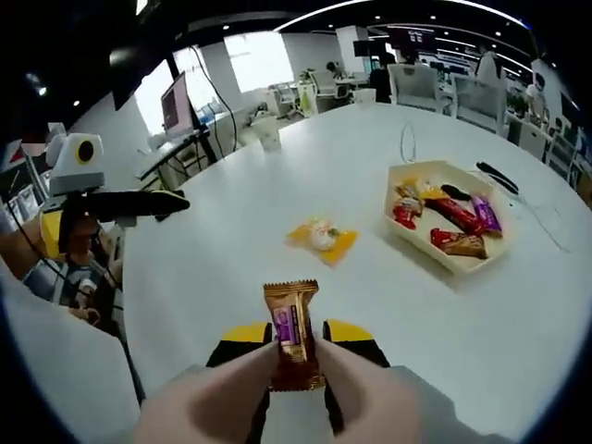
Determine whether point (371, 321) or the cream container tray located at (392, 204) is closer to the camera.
point (371, 321)
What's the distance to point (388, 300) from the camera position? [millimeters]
165
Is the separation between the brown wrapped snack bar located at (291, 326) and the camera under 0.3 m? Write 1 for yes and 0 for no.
1
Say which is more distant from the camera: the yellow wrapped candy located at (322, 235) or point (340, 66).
point (340, 66)
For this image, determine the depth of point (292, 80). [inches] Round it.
163
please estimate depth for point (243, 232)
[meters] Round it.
0.28
